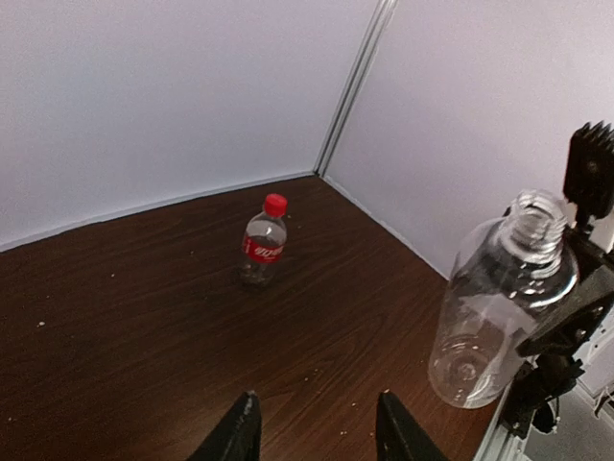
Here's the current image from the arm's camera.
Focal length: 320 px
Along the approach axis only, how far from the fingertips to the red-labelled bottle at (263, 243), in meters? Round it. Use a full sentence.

Only counting the approach direction, the red-labelled bottle at (263, 243) is forward of the fingertip plane by 0.35 meters.

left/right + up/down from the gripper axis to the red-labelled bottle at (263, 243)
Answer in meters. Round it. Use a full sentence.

The sideways and vertical offset from the gripper's axis to the red-labelled bottle at (263, 243) is 0.08 meters to the left and 0.10 meters down.

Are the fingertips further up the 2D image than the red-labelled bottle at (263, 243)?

No.

